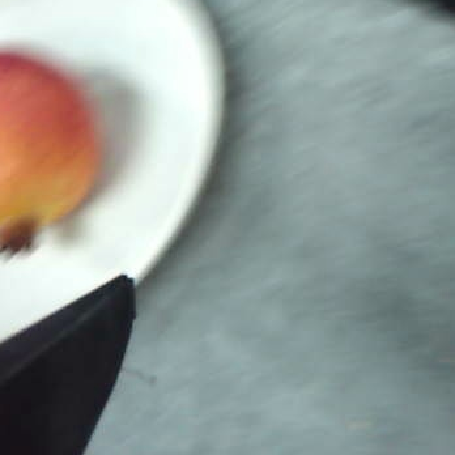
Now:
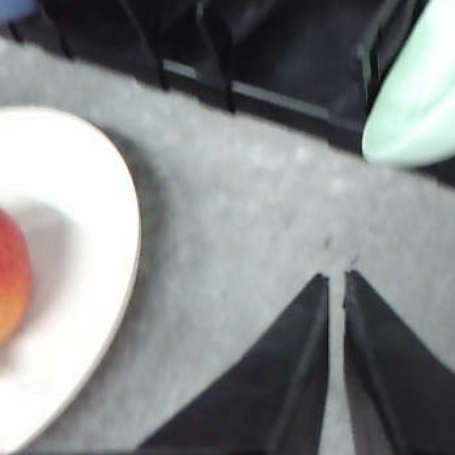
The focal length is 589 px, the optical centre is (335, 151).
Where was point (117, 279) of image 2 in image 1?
[190, 150]
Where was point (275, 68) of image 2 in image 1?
out of view
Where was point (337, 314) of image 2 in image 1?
[437, 203]
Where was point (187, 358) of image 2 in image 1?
[267, 239]
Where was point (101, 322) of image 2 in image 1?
[175, 195]
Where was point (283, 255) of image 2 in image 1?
[374, 133]
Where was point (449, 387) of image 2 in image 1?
on the gripper
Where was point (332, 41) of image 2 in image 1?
out of view
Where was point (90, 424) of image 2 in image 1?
[167, 299]
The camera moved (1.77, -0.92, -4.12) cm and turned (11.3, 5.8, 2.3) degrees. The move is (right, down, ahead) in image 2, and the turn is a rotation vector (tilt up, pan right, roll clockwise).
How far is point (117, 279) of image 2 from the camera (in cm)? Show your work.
Same point in image 1: (190, 150)
Lens distortion: small
With the camera's turn undone = (190, 150) rotated by (-11.3, -5.8, -2.3) degrees = (123, 277)
Disparity in x = 123 − 117 = 6 px, too small to triangulate
Estimated depth ≈ 28.7 cm
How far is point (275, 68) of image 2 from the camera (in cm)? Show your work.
Same point in image 1: out of view, so can't triangulate
Estimated depth ≈ 35.2 cm
